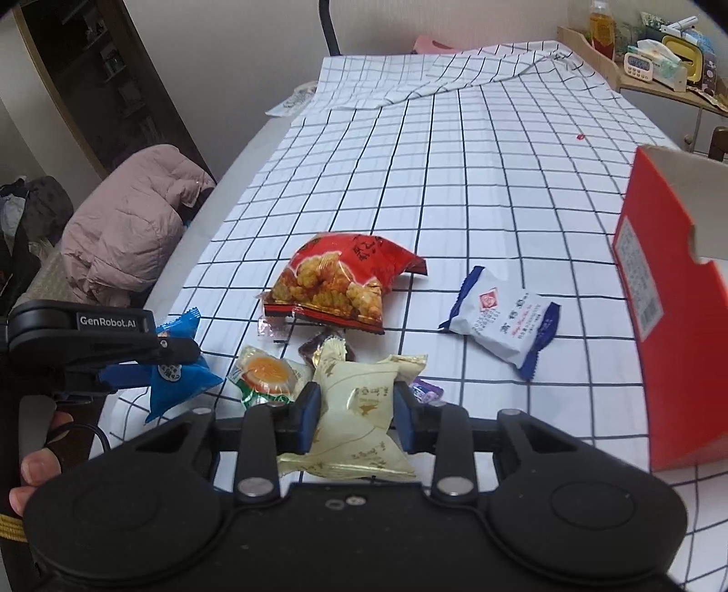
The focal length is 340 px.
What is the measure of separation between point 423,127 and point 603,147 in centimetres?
27.2

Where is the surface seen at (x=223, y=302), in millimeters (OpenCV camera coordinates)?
(-136, -9, 328)

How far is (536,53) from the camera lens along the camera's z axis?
52.1 cm

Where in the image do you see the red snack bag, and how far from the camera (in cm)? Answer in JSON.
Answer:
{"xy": [341, 278], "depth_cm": 22.1}

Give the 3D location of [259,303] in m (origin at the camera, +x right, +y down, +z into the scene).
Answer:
(-0.093, -0.007, 0.313)

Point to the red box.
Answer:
[669,319]

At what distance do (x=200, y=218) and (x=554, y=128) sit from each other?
1.790 feet

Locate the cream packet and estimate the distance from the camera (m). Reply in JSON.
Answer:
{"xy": [360, 410], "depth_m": 0.133}

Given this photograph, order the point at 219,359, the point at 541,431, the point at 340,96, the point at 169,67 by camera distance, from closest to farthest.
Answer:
the point at 541,431
the point at 219,359
the point at 340,96
the point at 169,67

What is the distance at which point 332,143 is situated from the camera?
19.16 inches

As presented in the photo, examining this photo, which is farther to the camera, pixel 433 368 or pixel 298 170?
pixel 298 170

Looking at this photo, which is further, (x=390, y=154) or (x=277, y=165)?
(x=277, y=165)

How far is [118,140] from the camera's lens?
238.4 cm

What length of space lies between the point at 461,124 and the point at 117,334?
500 mm

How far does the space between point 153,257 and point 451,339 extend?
809 mm

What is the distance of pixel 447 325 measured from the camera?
0.779 feet

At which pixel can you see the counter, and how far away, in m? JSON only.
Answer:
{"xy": [455, 182], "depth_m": 0.351}

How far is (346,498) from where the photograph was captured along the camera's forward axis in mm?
55

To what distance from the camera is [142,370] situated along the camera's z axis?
0.667 feet

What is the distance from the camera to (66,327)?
11.1cm

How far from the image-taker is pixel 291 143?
0.528m
